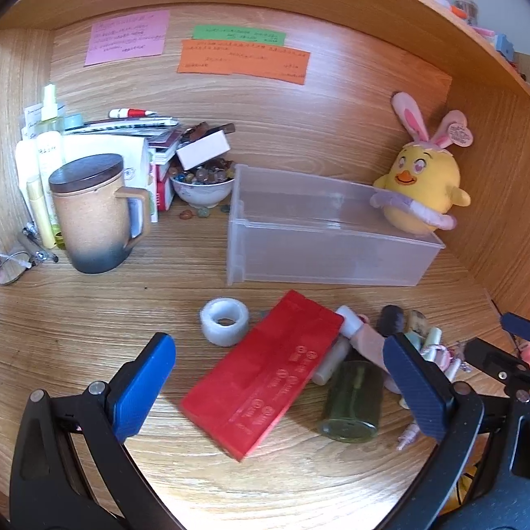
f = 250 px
Q: After turning the printed photo 180 degrees, which side of the yellow plush chick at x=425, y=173 is the white tape roll on, right or left?
A: right
Q: Which of the two gets the larger horizontal pixel coordinate, the yellow plush chick or the white tape roll?
A: the yellow plush chick
Q: If a sensor reports each object's distance from the lens in meters, which reading would be higher, the white tape roll or the yellow plush chick?
A: the yellow plush chick
Q: A robot ignoring depth compares the image sizes of the white tape roll and the yellow plush chick. Would it underestimate or overestimate the true size of the white tape roll relative to the yellow plush chick?
A: overestimate
